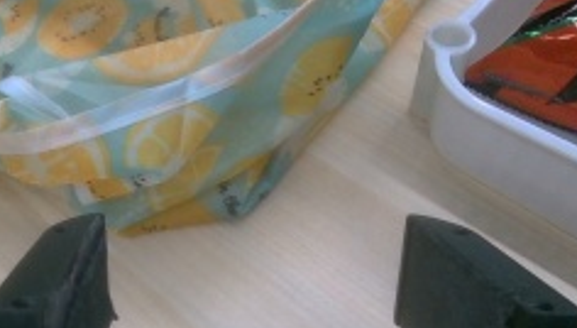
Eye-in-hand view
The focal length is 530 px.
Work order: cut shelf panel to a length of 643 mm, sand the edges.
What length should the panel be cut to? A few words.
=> 643 mm
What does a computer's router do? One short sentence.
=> A router passes data between networks, such as a home network and the internet.
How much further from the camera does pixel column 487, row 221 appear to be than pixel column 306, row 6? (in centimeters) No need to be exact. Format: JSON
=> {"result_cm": 3}
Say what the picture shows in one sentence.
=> A teal bag with a yellow lemon print sits on a light wooden surface near a pale tray, with two dark gripper fingers at the bottom edge.
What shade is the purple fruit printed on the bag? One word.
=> Yellow
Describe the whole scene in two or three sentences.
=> A teal, lemon-patterned bag with a pale band of trim rests on a light wood-grain surface at the upper left. At the right is part of a whitish tray holding something shiny and orange-red. Two dark gripper fingers reach in from the bottom corners.
